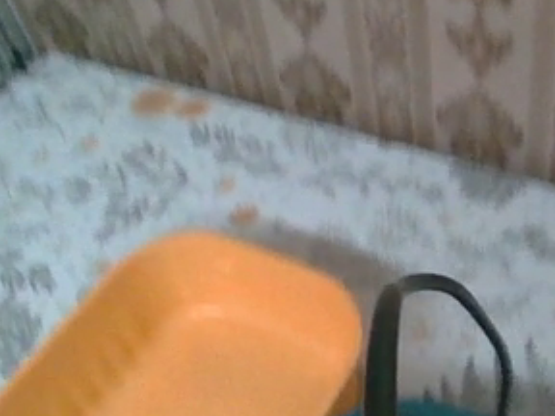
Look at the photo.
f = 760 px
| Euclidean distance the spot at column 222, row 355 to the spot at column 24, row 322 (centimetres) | 14.7 |
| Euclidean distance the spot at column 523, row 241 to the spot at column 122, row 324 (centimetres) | 26.0 |
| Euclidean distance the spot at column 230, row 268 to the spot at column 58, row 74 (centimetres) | 35.8 |
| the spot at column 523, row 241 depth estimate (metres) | 0.485 |
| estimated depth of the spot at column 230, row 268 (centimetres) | 46.1 |
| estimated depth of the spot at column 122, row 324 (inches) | 18.2 |
